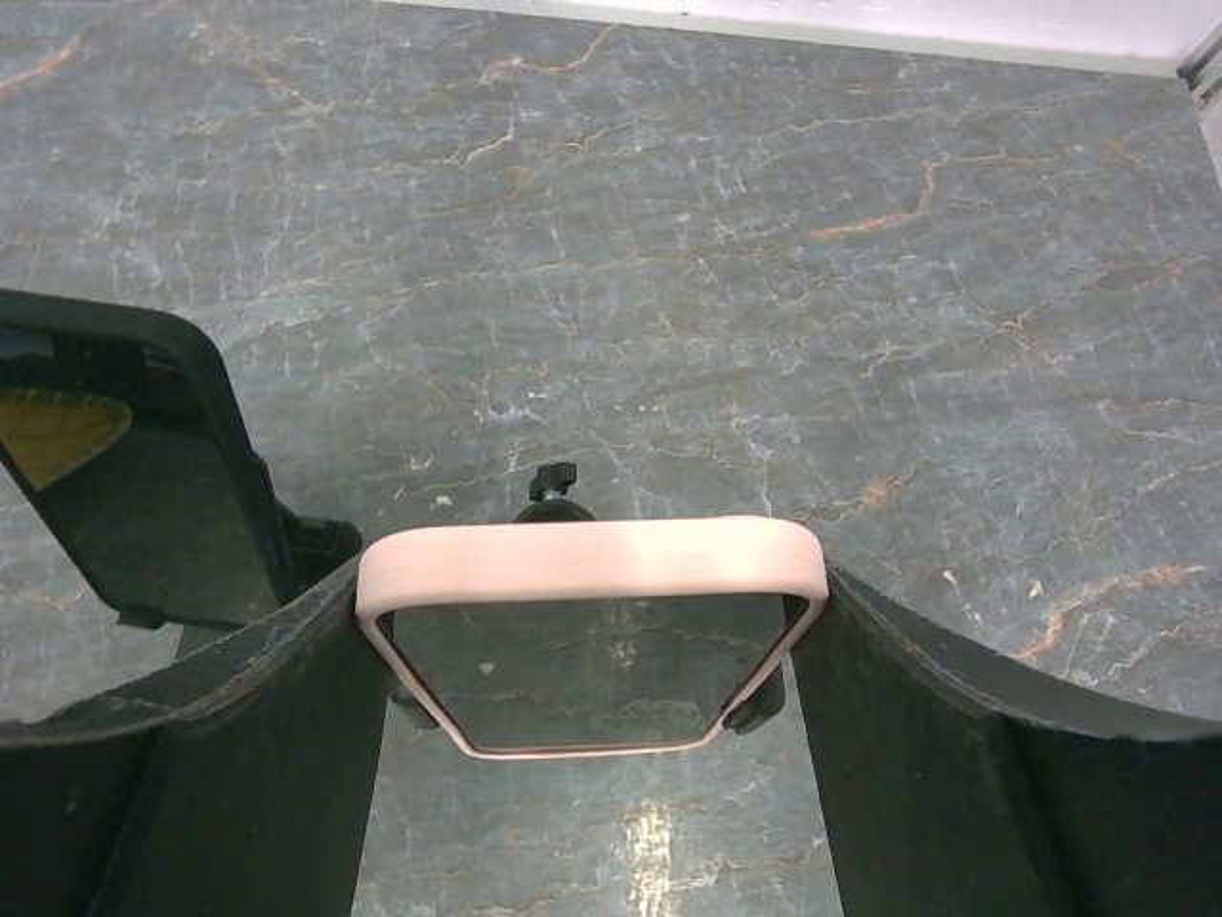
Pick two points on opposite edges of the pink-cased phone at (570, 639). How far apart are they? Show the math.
Actual size ≈ 7.3 cm
Opposite edges: (374, 646), (805, 631)
Apparent size = √((805 - 374)² + (646 - 631)²) = 431 px
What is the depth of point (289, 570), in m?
0.270
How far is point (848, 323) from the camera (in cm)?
44.0
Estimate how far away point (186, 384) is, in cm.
19.7
